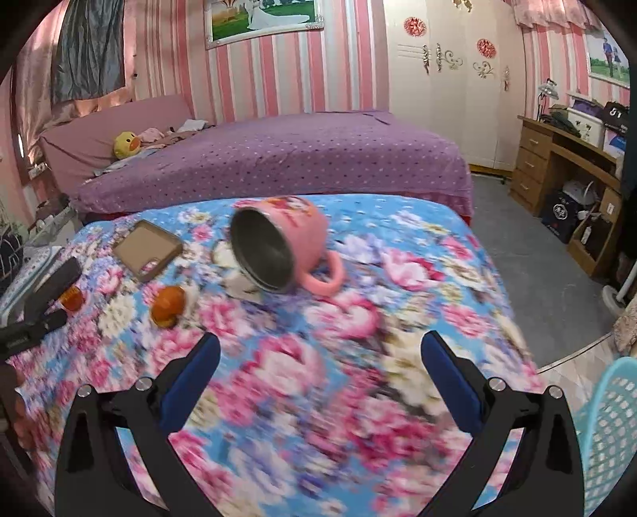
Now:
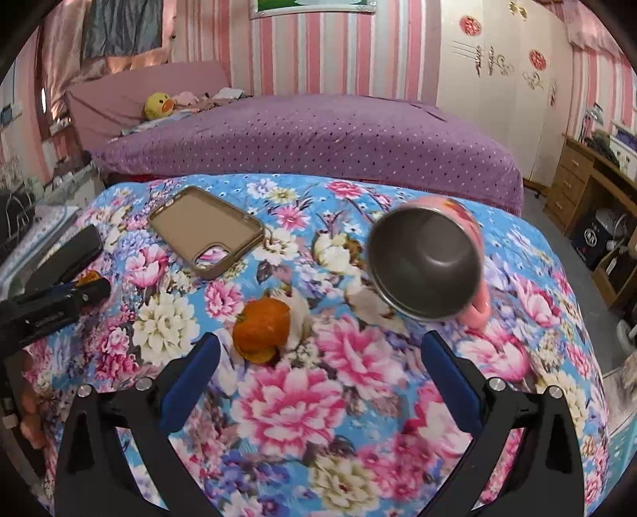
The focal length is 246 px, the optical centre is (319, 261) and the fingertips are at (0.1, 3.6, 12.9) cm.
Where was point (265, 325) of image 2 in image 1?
[164, 299]
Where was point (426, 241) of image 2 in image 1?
[263, 233]
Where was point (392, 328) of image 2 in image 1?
[250, 299]
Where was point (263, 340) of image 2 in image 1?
[165, 310]
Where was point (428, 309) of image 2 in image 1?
[275, 283]
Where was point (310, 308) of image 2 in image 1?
[199, 290]
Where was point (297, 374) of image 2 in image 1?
[184, 332]
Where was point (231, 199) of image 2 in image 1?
[166, 225]
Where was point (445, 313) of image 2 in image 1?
[283, 285]
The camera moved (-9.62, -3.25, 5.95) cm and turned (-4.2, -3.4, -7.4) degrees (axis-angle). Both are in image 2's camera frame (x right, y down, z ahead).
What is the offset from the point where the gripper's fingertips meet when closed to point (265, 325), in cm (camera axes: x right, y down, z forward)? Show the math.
Match in image 1: (164, 299)
Lens distortion: too large to triangulate
Estimated depth: about 13.1 cm
Right of the camera: about -3.0 cm
Down from the camera: about 3.6 cm
Offset = (right, down, depth) - fingertips = (-3.0, 3.6, 13.1) - (0.1, 3.6, 12.9) = (-3.1, 0.0, 0.2) cm
Would closing now pinch that exact spot? maybe
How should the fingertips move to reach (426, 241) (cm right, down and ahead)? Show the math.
Match in image 1: (263, 233)
Lens distortion: small
Without the rotation = (263, 233) rotated by (4.2, 3.4, 7.4) degrees = (283, 209)
Disparity in x = 283 - 426 = -143 px
Pixels from centre = 283 - 319 = -36 px
Depth = (focal length * move right - pixels from centre * move ahead) / disparity = (246 * (-9.62) - (-36) * 5.95) / (-143) = (-2366.52 - (-214.2)) / (-143) = -2152.32 / (-143) = 15.1 cm
Right of the camera: about 7.1 cm
Down from the camera: about -1.3 cm
Offset = (right, down, depth) - fingertips = (7.1, -1.3, 15.1) - (0.1, 3.6, 12.9) = (7.0, -4.9, 2.2) cm
Would closing now pinch that exact spot? no
